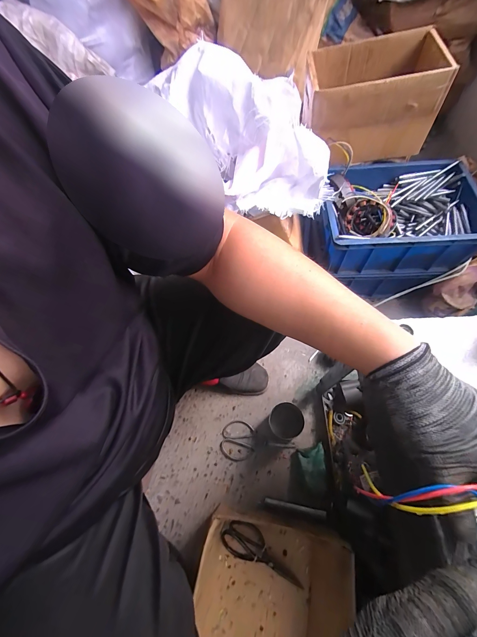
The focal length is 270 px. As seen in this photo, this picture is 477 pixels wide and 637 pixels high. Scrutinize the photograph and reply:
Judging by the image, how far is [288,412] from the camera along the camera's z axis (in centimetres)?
70.2

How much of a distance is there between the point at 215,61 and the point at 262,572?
1.24 metres

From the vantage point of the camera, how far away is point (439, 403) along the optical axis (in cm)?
22.4

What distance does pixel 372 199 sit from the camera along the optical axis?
70.0 centimetres

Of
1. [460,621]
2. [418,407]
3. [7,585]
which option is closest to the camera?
[460,621]

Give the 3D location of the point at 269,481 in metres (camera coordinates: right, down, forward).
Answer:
(0.083, 0.434, 0.715)

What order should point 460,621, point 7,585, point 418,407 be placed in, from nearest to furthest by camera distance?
point 460,621 → point 418,407 → point 7,585

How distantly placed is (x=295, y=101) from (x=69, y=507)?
50.12 inches

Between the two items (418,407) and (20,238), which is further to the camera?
(418,407)

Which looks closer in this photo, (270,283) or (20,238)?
(20,238)

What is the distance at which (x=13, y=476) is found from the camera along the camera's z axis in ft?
0.66

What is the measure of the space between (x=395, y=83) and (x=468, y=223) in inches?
16.40

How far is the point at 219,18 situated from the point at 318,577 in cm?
202.0

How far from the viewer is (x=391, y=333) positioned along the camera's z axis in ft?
0.83

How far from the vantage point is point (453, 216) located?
768mm

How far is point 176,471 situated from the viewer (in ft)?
2.42

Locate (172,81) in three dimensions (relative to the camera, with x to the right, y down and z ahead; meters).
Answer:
(-0.174, -0.624, 0.708)

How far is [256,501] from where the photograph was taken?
70.3 centimetres

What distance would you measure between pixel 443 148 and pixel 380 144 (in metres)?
0.84

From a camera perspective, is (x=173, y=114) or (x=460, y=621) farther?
(x=173, y=114)

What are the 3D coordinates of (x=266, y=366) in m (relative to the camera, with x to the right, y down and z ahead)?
(0.088, 0.151, 0.846)

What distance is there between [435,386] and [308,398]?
593mm

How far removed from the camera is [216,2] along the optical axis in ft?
3.83
